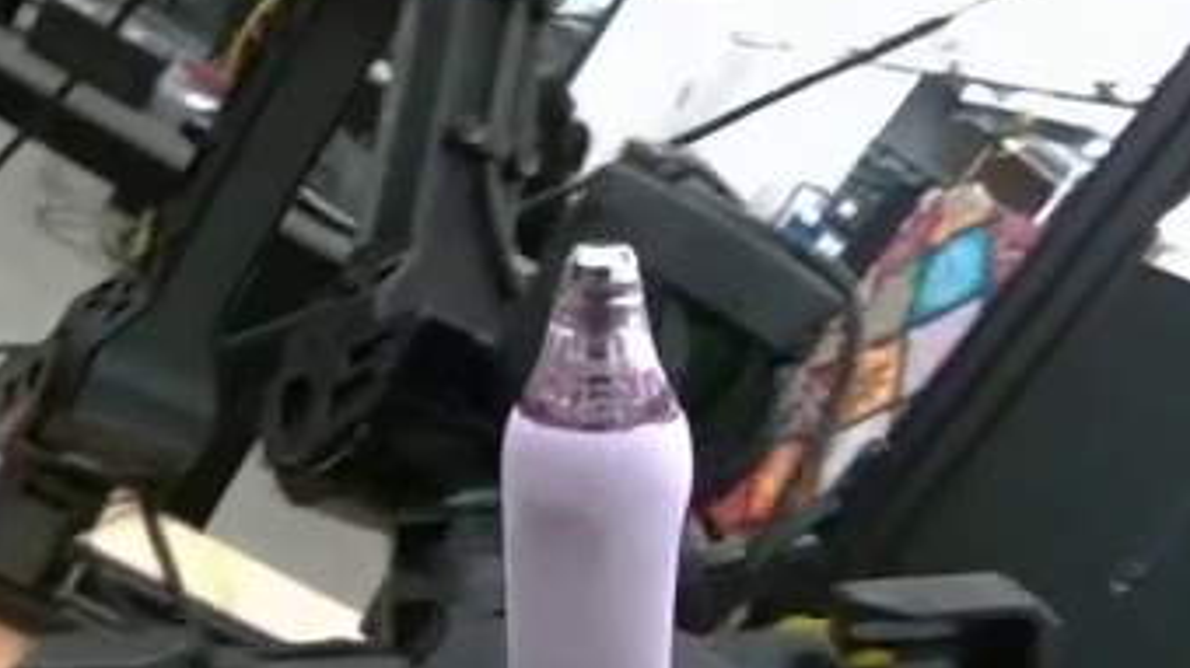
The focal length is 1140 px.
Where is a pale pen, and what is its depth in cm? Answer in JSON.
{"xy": [586, 564], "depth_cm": 7.3}
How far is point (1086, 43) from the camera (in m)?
3.964
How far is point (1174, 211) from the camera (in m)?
0.515
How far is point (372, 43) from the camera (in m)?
0.468
